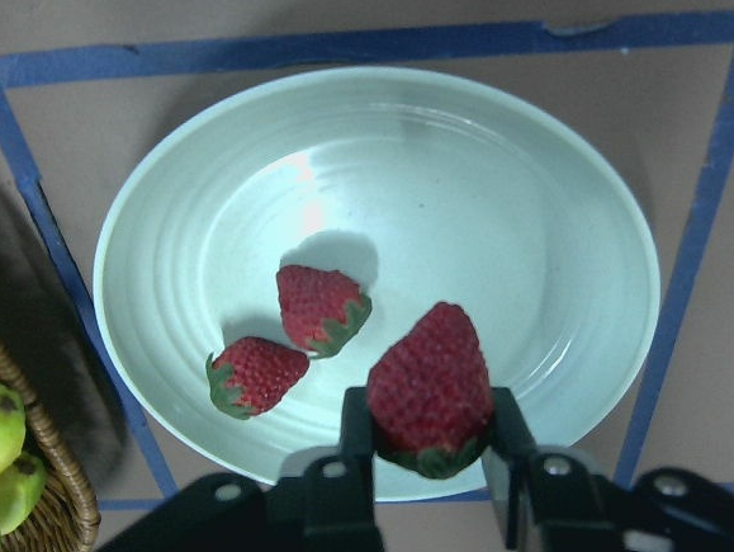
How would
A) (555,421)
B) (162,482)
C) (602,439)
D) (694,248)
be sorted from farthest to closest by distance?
(162,482) > (602,439) > (555,421) > (694,248)

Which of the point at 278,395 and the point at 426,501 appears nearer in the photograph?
the point at 278,395

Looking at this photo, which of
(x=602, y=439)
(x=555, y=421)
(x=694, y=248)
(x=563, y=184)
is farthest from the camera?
(x=602, y=439)

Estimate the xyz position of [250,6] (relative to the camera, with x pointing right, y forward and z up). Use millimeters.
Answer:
(-33, 171, 77)

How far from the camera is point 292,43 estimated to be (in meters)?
0.176

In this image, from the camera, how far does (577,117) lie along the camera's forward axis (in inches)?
7.39

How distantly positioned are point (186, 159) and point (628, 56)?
0.445 ft

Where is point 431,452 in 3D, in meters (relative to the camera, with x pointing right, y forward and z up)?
(0.014, 0.124, -0.037)

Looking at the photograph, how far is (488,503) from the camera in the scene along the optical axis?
31.9 centimetres

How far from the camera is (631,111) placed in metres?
0.186

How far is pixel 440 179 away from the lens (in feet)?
0.631

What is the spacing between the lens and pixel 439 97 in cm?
16.5

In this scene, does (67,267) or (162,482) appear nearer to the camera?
(67,267)

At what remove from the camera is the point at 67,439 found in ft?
0.954

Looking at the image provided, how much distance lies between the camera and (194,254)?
208 mm

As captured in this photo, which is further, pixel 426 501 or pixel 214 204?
pixel 426 501

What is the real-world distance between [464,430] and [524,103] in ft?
0.295

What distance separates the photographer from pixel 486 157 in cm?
18.3

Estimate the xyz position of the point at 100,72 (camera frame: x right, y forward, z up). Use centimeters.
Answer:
(-8.2, 18.4, 6.2)

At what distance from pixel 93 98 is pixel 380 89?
0.094 m

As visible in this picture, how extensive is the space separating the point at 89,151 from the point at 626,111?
0.176 m

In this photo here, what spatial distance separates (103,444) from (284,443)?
3.79 inches

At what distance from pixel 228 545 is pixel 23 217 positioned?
167 millimetres
